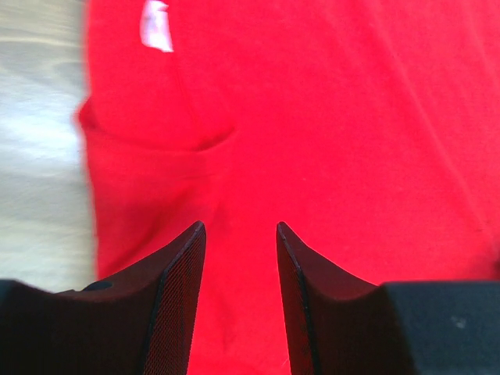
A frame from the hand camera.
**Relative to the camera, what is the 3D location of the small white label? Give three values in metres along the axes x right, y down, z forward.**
(-0.062, -0.104, 0.195)

